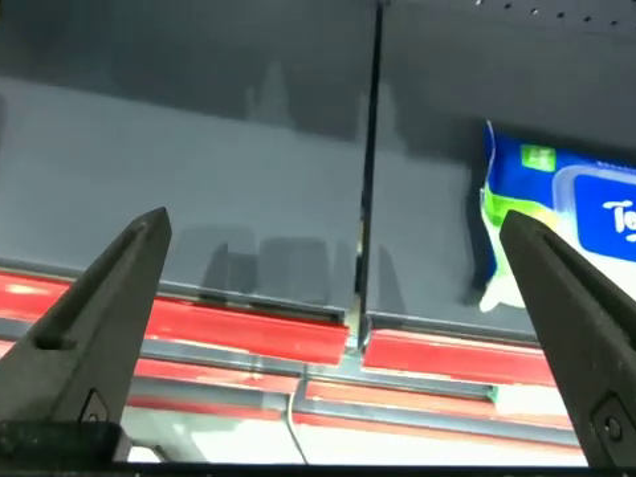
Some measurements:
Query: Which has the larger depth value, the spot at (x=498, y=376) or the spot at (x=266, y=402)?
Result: The spot at (x=266, y=402).
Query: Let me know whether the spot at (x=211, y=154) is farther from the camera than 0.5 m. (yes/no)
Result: No.
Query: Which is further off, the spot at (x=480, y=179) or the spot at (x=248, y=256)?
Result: The spot at (x=480, y=179).
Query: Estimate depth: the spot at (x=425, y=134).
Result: Roughly 0.34 m.
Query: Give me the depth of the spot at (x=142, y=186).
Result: Roughly 0.29 m.
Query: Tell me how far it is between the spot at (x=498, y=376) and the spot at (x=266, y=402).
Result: Roughly 0.82 m.
